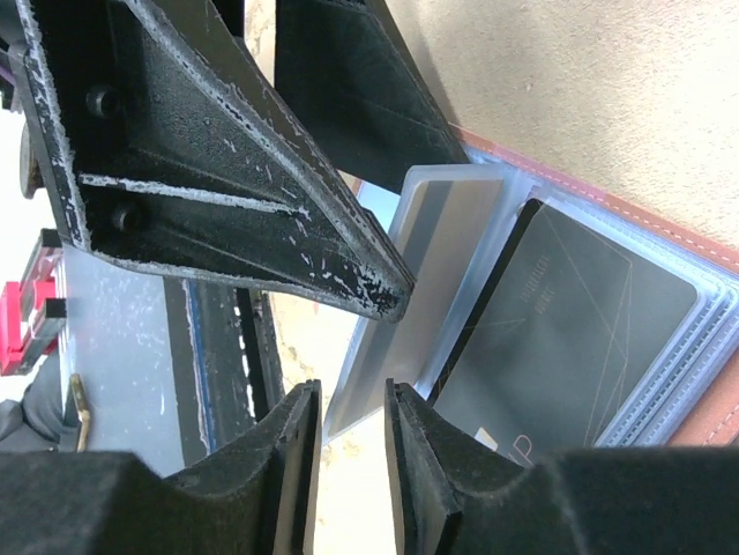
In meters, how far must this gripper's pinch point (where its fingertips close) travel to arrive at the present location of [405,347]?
0.024

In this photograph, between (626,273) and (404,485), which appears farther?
(626,273)

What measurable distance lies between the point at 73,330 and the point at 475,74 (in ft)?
2.209

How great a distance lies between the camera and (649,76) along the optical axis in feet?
0.452

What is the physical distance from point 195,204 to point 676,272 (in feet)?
0.383

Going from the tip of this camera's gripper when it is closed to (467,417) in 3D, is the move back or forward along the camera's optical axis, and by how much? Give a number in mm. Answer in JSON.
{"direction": "forward", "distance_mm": 19}

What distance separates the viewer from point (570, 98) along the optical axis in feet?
0.508

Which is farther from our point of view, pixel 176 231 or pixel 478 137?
pixel 478 137

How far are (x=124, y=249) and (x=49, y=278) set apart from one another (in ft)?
2.678

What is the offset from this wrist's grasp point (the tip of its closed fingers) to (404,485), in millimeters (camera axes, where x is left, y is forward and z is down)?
(-12, -47, 14)

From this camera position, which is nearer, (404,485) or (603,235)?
(404,485)

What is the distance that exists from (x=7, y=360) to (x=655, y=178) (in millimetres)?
1066

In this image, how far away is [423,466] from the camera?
81 mm

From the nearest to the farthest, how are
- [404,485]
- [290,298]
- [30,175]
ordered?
[404,485] → [290,298] → [30,175]

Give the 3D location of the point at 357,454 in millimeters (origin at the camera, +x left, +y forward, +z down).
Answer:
(6, 231, 82)

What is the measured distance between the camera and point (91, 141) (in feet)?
0.360

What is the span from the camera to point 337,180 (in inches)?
4.31

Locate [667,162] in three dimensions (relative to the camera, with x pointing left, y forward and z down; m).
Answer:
(-0.079, 0.134, -0.031)

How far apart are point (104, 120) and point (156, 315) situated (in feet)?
1.100

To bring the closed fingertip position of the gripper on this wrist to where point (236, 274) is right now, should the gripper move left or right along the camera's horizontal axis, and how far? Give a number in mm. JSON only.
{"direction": "left", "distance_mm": 29}

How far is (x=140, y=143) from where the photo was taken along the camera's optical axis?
0.385 ft

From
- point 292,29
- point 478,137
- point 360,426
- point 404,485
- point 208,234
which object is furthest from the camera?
point 360,426

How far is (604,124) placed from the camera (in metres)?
0.147

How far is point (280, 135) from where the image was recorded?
101mm

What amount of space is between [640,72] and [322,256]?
103mm

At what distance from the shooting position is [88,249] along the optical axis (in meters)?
0.120

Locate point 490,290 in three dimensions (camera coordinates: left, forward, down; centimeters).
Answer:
(-3.8, 16.1, 0.4)
